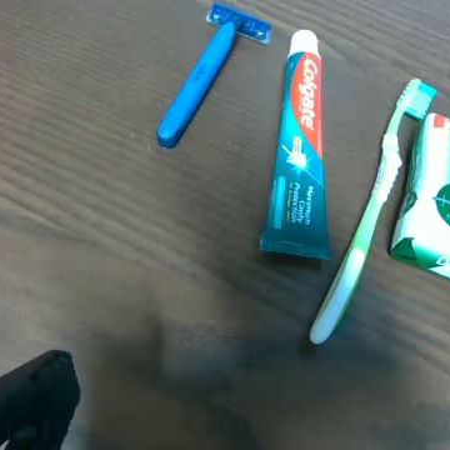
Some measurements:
Does the green toothbrush at column 419, row 93 appear on the left or right relative to the tool tip? right
Sideways adjustment for the blue razor at column 235, row 23, in cm? left: 1.4
how far forward must the claw go to be level with the toothpaste tube at column 296, row 229
(in cm) Leave out the unit. 10.3
In which lateral direction, left or right, does the toothpaste tube at column 296, row 229 sit relative to the gripper? right
What up/down adjustment of the end effector, in its own frame, centers it on the blue razor at column 235, row 23, in cm? up: 7.5
